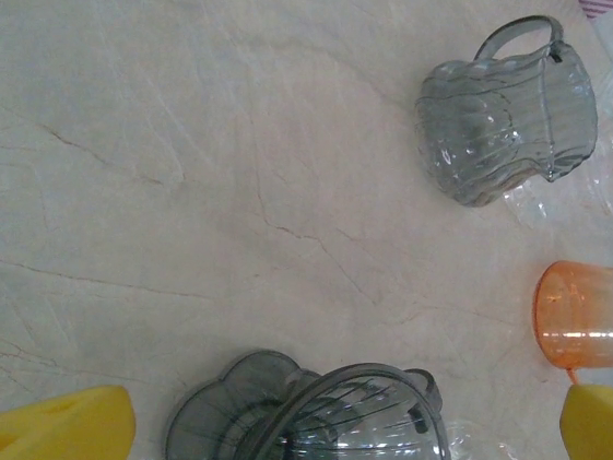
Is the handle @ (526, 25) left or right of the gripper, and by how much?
right: 5.2 inches
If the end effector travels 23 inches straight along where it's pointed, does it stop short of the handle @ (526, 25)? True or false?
false
